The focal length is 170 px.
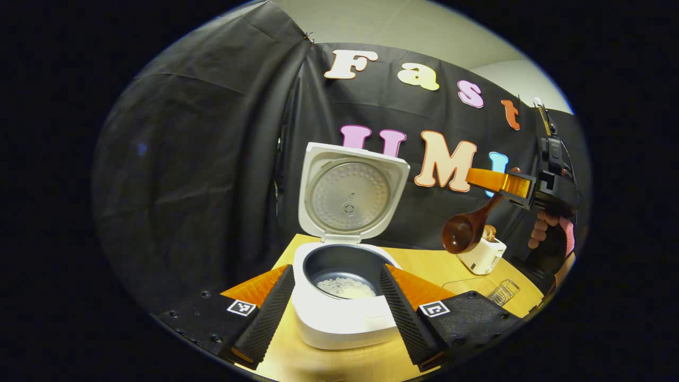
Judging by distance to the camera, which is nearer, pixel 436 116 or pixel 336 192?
pixel 336 192

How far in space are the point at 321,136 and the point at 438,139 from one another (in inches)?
21.71

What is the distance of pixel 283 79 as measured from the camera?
0.585m

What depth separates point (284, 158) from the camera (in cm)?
73.5

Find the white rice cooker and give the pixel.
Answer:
[339,323]

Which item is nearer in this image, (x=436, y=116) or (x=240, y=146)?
(x=240, y=146)

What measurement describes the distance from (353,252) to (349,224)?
0.261ft

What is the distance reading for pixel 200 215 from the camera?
1.191 feet

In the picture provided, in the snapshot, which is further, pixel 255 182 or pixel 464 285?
pixel 255 182

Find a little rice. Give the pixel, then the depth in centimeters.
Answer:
(345, 287), 35.1 centimeters

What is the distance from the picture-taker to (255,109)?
1.655ft

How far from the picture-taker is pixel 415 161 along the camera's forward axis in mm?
701

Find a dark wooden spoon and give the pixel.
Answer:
(467,228)

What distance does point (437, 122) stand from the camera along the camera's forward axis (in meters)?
0.636

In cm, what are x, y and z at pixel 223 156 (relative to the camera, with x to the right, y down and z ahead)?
(-35.4, -13.4, 42.5)

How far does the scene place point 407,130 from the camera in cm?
67.8

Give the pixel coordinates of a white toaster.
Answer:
[482,255]

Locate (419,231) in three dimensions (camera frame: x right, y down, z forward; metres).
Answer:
(0.408, 0.209, 0.768)

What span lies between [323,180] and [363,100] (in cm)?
62.4

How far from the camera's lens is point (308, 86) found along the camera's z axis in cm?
69.0

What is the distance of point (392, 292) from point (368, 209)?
290mm

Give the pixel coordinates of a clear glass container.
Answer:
(504, 292)
